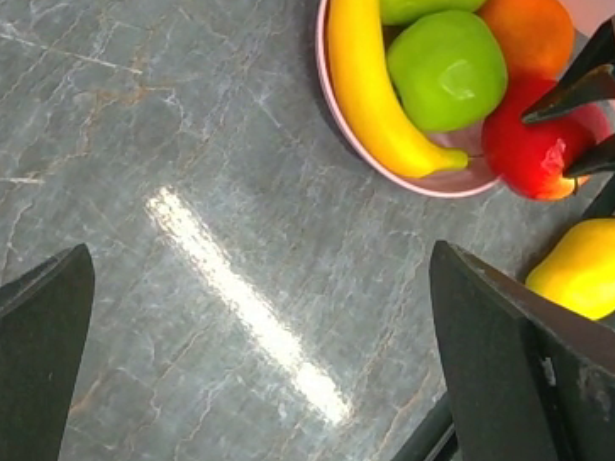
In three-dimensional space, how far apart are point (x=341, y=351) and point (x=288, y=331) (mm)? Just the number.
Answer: 42
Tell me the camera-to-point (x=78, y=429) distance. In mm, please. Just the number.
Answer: 373
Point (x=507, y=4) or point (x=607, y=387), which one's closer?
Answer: point (x=607, y=387)
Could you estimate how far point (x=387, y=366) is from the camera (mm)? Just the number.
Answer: 472
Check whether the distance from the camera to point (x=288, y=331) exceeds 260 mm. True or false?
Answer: true
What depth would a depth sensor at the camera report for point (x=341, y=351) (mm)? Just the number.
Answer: 455
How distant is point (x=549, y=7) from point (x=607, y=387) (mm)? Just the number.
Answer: 438
